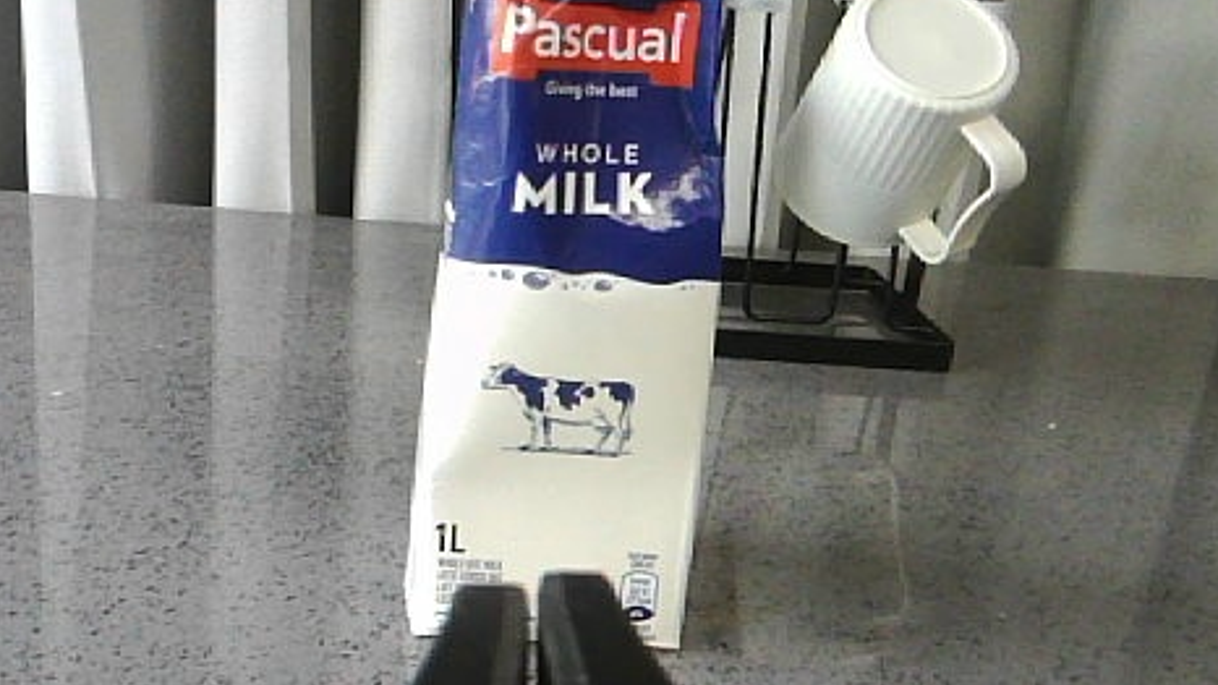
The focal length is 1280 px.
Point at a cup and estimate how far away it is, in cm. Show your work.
Location: (892, 118)
Edge pixels: (855, 245), (980, 7)
Span in pixels = √((980 - 855)² + (245 - 7)²) = 269 px
True span ≈ 11.4 cm
Depth = focal length · true span / span in pixels = 1280 · 11.4 / 269 = 54.2 cm
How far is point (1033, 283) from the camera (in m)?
0.752
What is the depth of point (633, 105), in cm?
30.3
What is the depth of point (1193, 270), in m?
0.799
